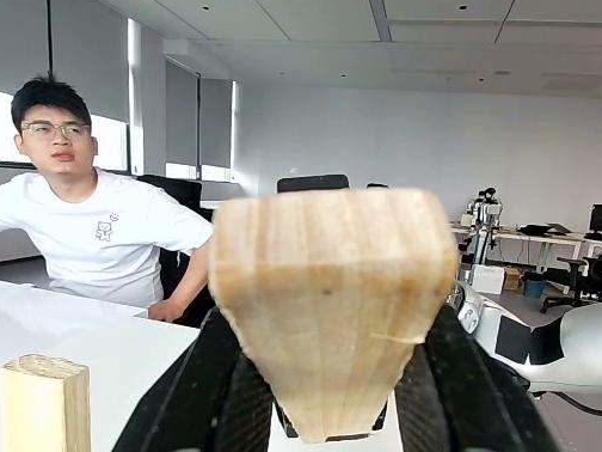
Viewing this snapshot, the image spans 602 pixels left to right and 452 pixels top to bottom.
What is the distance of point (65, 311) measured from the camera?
838 millimetres

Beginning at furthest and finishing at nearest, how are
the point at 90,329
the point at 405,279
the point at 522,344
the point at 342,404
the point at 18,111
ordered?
1. the point at 18,111
2. the point at 90,329
3. the point at 522,344
4. the point at 342,404
5. the point at 405,279

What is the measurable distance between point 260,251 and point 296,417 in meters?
0.05

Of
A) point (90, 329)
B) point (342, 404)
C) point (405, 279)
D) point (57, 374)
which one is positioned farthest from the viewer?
point (90, 329)

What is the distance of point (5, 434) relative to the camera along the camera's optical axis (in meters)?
0.18

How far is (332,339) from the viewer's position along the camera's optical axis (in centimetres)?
6.0

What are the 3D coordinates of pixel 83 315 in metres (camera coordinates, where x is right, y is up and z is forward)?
(-0.488, -0.202, 0.830)

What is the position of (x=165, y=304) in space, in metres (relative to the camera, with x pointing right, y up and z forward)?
(-0.377, -0.220, 1.017)

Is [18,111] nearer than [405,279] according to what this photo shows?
No

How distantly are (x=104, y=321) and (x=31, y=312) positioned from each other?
0.545 ft

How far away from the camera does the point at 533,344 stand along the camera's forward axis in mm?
321

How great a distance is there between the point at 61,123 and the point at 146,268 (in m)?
0.46

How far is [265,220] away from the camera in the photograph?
0.189 ft

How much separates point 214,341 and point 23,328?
88.7 cm

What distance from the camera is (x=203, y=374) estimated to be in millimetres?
59

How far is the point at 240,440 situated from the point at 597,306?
1.221 feet

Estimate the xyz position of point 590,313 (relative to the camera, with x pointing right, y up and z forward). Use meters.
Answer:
(0.257, -0.078, 0.302)

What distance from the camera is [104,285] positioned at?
3.766 ft

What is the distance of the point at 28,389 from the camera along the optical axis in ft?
0.60

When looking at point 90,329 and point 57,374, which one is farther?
point 90,329

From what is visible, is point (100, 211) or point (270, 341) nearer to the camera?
point (270, 341)

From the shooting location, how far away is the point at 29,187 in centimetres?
107.5

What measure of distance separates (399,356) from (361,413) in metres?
0.03
